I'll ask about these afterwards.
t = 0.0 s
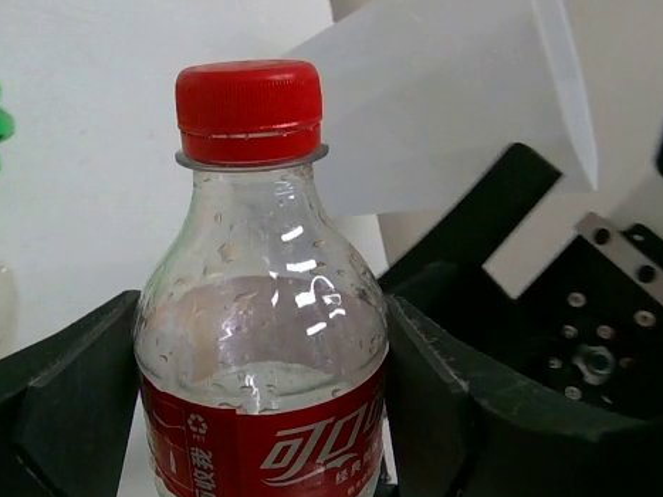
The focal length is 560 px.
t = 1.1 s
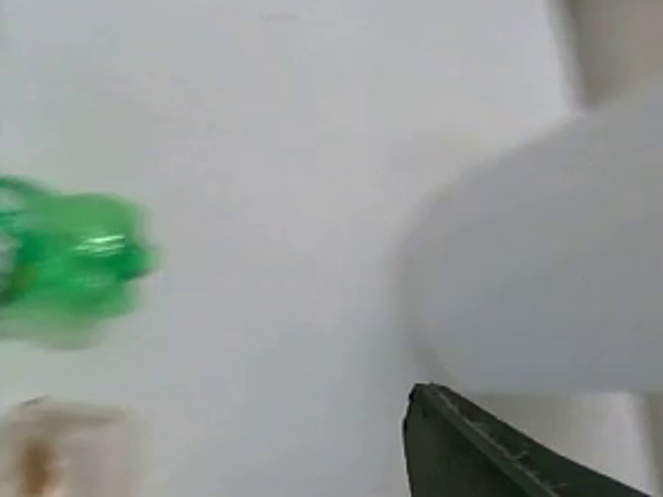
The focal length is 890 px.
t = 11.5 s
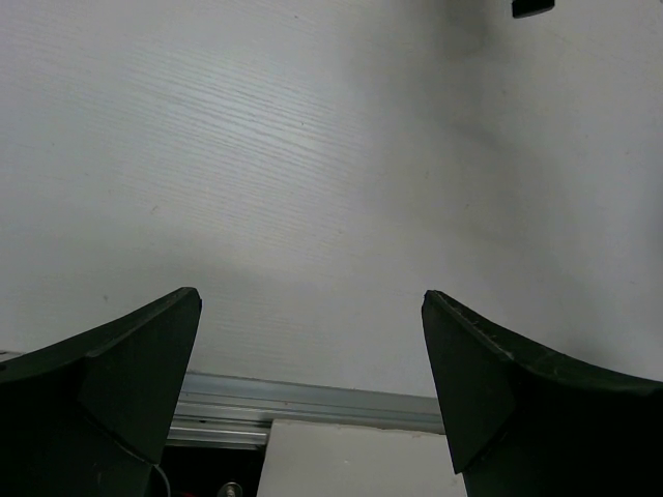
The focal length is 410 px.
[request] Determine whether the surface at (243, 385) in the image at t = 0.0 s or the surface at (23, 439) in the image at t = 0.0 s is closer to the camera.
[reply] I'd say the surface at (23, 439) in the image at t = 0.0 s.
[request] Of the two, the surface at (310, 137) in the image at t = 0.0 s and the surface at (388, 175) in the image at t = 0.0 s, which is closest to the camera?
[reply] The surface at (310, 137) in the image at t = 0.0 s is the nearer one.
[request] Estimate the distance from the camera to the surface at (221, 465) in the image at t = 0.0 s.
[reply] Maybe 0.113 metres.
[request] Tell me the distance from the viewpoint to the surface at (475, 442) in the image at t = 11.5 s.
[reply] The camera is 0.100 metres from the surface at (475, 442) in the image at t = 11.5 s.
